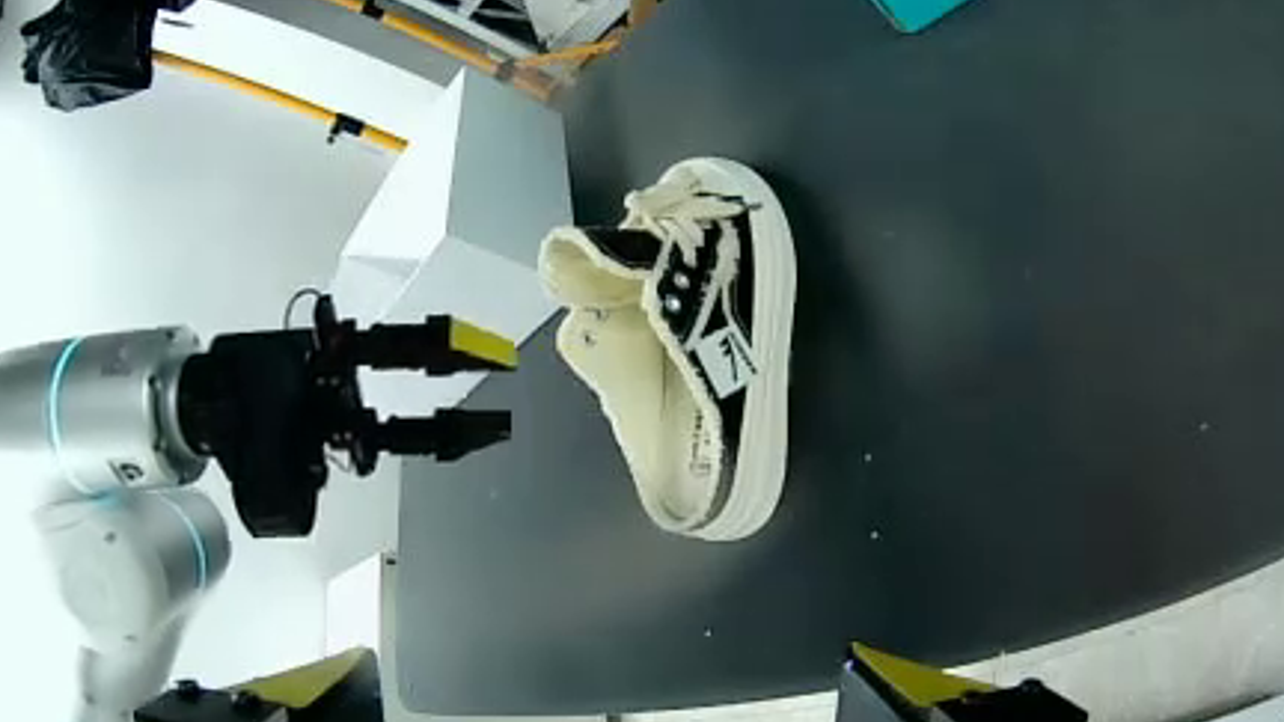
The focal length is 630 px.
Ignore everything else; how wide is the sneaker at pixel <679, 295>? -> roughly 130 mm
Camera-to-sneaker at pixel <679, 295> range? -> roughly 335 mm
